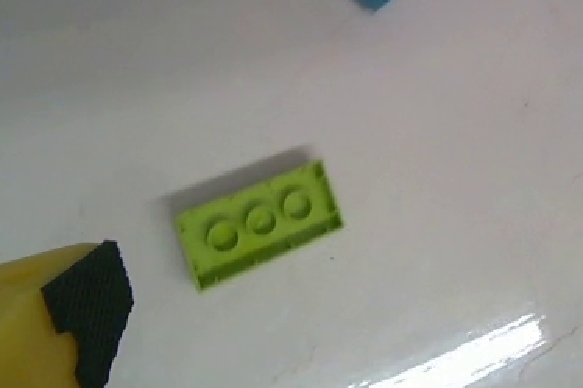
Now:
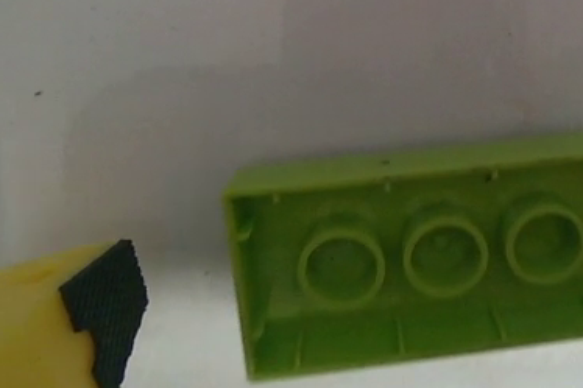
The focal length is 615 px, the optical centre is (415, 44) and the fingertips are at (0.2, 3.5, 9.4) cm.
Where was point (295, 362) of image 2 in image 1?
[215, 279]
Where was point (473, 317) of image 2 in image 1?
[280, 244]
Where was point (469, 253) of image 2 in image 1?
[271, 218]
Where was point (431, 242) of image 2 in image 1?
[255, 218]
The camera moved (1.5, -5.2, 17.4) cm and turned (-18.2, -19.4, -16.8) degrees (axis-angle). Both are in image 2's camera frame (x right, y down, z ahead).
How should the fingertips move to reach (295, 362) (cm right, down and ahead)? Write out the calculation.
Same point in image 1: (215, 279)
Lens distortion: small
With the camera's turn undone = (215, 279) rotated by (18.2, 19.4, 16.8) degrees = (408, 36)
Parallax in y = 36 − 362 = -326 px
Pixels from centre = 36 − 44 = -8 px
Depth = (focal length × move down − pixels from centre × move ahead) ÷ parallax = (615 × (-5.2) − (-8) × 17.4) ÷ (-326) = (-3198 − (-139.2)) ÷ (-326) = -3058.8 ÷ (-326) = 9.4 cm
Right of the camera = (x − centre x) × depth ÷ focal length = (295 − 415) × 9.4 ÷ 615 = -1.8 cm
Down from the camera = (y − centre y) × depth ÷ focal length = (362 − 44) × 9.4 ÷ 615 = 4.9 cm
From the fingertips = (right, down, depth) − fingertips = (-1.8, 4.9, 9.4) − (0.2, 3.5, 9.4) = (-2.0, 1.4, 0.0) cm
Would the fingertips close on that exact spot? maybe
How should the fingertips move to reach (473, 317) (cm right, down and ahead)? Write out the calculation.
Same point in image 1: (280, 244)
Lens distortion: small
With the camera's turn undone = (280, 244) rotated by (18.2, 19.4, 16.8) degrees = (470, 26)
Parallax in y = 26 − 317 = -291 px
Pixels from centre = 26 − 44 = -18 px
Depth = (focal length × move down − pixels from centre × move ahead) ÷ parallax = (615 × (-5.2) − (-18) × 17.4) ÷ (-291) = (-3198 − (-313.2)) ÷ (-291) = -2884.8 ÷ (-291) = 9.9 cm
Right of the camera = (x − centre x) × depth ÷ focal length = (473 − 415) × 9.9 ÷ 615 = 0.9 cm
Down from the camera = (y − centre y) × depth ÷ focal length = (317 − 44) × 9.9 ÷ 615 = 4.4 cm
From the fingertips = (right, down, depth) − fingertips = (0.9, 4.4, 9.9) − (0.2, 3.5, 9.4) = (0.7, 0.9, 0.5) cm
Would the fingertips close on that exact spot? maybe
